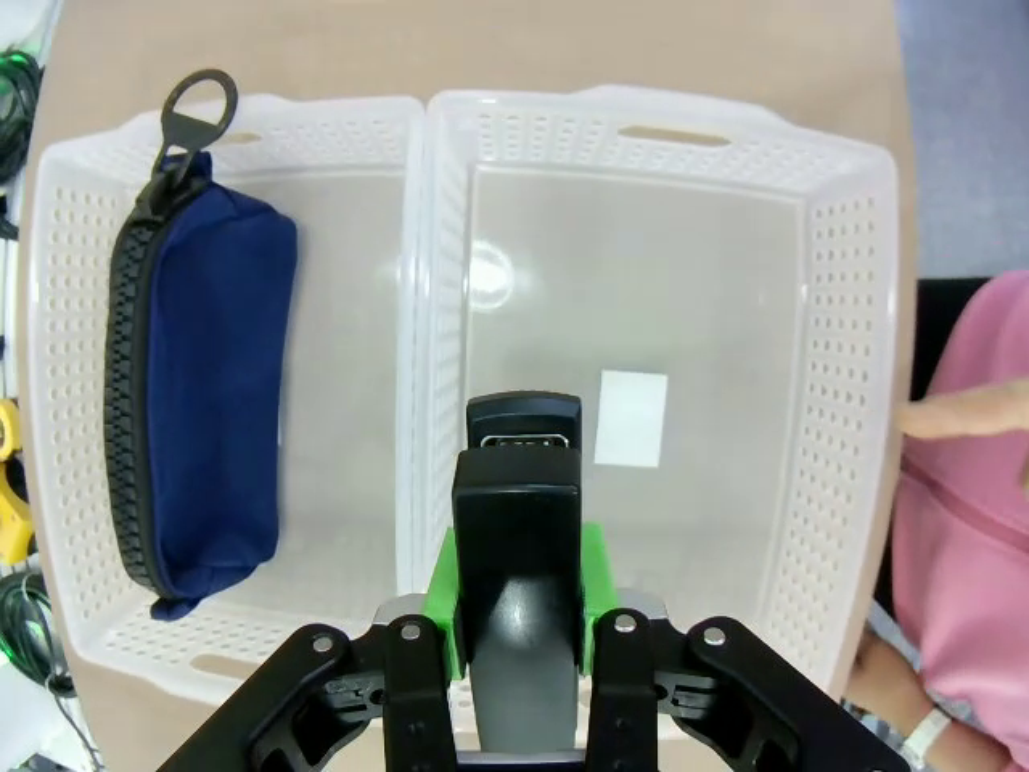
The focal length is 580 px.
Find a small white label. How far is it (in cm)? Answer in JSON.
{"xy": [631, 417], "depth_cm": 30.5}
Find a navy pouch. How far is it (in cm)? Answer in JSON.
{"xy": [204, 256], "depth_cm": 22.7}
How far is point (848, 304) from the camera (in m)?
0.254
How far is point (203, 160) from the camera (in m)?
0.221
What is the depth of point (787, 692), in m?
0.080
